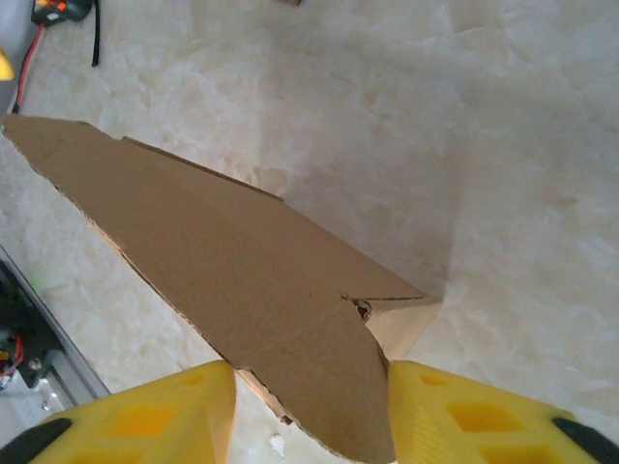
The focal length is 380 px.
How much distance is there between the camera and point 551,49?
0.24 metres

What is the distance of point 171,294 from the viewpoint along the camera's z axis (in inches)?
3.59

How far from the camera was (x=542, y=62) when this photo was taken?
0.24 metres

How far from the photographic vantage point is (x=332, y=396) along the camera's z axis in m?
0.09

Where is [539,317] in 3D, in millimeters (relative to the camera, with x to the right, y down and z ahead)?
(138, 49, 227)

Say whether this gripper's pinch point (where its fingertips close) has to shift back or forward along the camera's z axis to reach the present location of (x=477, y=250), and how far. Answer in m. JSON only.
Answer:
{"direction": "forward", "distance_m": 0.154}

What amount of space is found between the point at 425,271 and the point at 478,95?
0.413ft

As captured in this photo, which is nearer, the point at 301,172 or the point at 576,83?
the point at 576,83

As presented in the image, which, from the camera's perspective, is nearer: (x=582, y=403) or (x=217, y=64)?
(x=582, y=403)

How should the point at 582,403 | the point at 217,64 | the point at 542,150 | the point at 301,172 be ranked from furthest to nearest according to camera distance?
the point at 217,64 → the point at 301,172 → the point at 542,150 → the point at 582,403

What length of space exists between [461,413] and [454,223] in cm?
20.2

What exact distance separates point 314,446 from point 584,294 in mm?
209

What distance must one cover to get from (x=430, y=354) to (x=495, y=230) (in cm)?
9.2

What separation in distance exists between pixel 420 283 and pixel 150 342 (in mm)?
273

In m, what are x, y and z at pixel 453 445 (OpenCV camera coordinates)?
(0.022, 0.031, 0.057)

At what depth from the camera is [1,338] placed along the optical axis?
1.519ft

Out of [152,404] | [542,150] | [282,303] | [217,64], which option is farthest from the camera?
[217,64]

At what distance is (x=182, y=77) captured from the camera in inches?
15.87

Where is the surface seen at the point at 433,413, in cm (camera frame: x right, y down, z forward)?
(2.1, 3.1, 6.5)

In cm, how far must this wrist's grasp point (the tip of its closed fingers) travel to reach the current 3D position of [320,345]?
0.9

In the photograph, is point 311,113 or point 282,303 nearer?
point 282,303

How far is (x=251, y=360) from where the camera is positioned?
0.08 meters

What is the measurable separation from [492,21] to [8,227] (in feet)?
2.11

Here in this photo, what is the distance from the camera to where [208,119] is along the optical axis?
377 millimetres

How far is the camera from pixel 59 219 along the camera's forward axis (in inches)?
18.98

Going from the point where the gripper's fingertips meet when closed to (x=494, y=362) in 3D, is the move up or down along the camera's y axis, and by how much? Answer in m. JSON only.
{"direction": "down", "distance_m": 0.044}

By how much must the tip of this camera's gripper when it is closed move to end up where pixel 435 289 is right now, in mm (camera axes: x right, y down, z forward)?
(85, 1, 164)
